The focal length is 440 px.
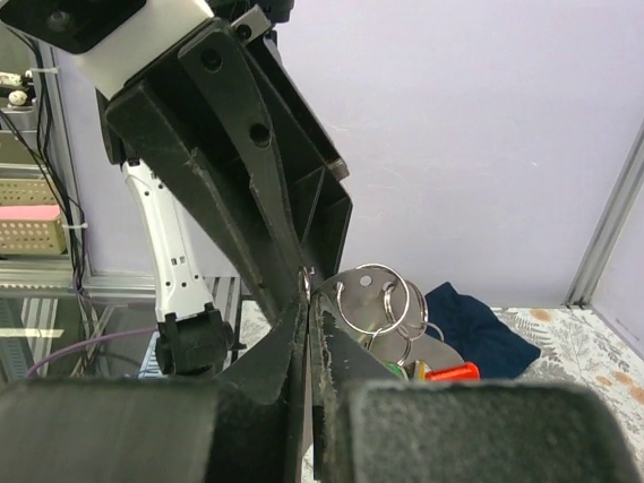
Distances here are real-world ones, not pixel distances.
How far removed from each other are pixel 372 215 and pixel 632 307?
52.1cm

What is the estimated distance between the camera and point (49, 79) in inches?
25.86

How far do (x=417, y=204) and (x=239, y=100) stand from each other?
70.1 centimetres

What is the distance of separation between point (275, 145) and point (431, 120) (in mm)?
650

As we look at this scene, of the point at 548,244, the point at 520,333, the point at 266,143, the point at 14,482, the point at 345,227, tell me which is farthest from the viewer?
the point at 548,244

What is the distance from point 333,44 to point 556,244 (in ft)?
1.958

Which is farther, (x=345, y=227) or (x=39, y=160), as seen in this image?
(x=39, y=160)

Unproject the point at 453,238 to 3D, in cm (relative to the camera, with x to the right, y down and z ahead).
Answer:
(25.8, -0.6, 87.8)

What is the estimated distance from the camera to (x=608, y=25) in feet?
2.359

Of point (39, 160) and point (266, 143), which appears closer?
point (266, 143)

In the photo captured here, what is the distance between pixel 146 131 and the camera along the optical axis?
0.172m

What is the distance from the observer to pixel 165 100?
176 mm

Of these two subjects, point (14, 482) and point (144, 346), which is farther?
point (144, 346)

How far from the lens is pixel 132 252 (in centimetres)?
82.7

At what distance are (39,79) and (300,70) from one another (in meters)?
0.396

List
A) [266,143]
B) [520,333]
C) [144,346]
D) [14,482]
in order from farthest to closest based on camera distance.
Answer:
[520,333]
[144,346]
[266,143]
[14,482]

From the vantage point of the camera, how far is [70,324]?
725 millimetres

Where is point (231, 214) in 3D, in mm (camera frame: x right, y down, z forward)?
(-36, -11, 178)

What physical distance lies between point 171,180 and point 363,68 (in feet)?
1.994

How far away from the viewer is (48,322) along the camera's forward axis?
72.0 centimetres

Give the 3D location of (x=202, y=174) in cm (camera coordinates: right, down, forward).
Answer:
(-4.8, -2.7, 17.6)

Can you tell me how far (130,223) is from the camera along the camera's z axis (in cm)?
79.7

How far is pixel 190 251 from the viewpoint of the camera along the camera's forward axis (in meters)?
0.536
